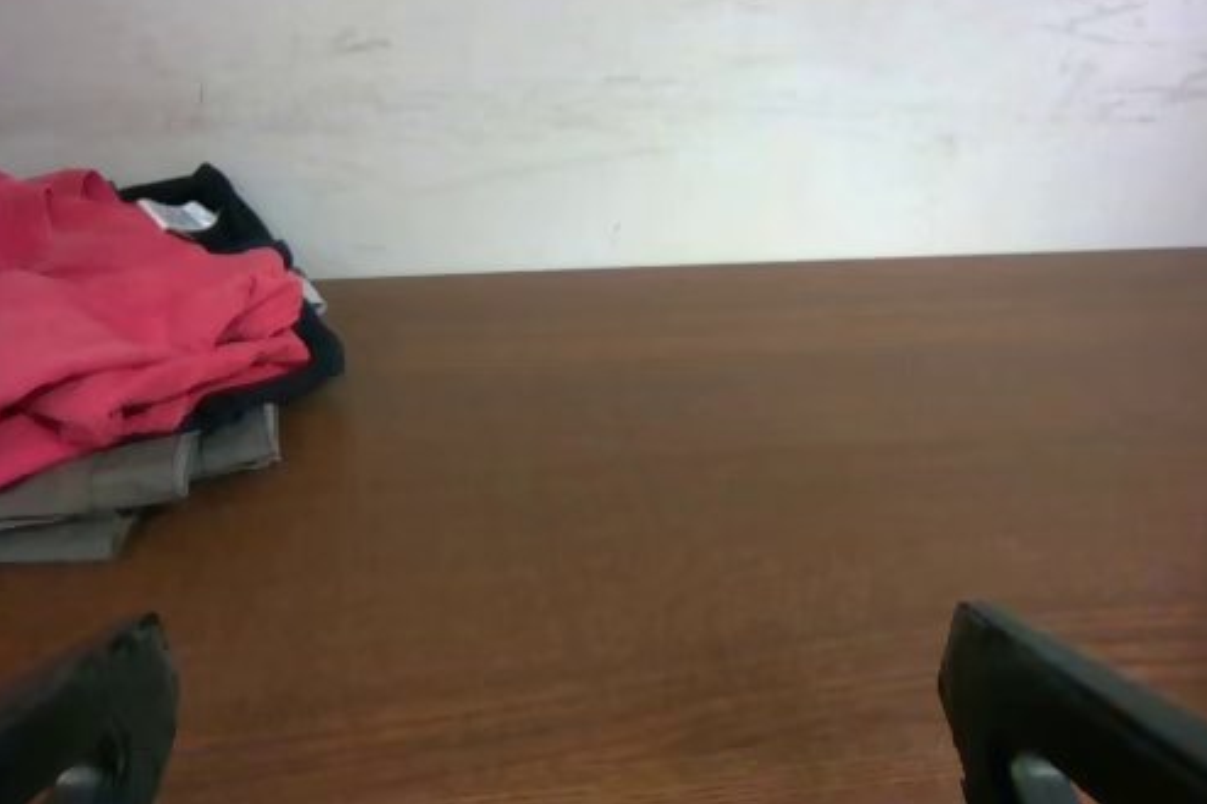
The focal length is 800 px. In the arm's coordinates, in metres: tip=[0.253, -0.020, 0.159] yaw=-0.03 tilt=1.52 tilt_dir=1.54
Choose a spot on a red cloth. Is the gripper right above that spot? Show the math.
Red cloth: at (15, 331)
Going straight down, the gripper lands: below the picture
Offset right in the picture ≈ -0.242 m
Offset up in the picture ≈ 0.245 m
Picture right, in the arm's axes = (cos(yaw), sin(yaw)) = (cos(-0.03), sin(-0.03)) = (1.000, -0.030)
Picture up, in the arm's axes = (-sin(yaw), cos(yaw)) = (0.030, 1.000)
Move = offset right × picture right + offset up × picture up = -0.242 × (1.000, -0.030) + 0.245 × (0.030, 1.000) = (-0.235, 0.252) m
Target = tip + move = (0.253, -0.020) + (-0.235, 0.252) = (0.018, 0.232) m
Length of the move = √((-0.235)² + 0.252²) = 0.345 m
Lined up (within 0.02 m)? 0.345 ≥ 0.02, so no
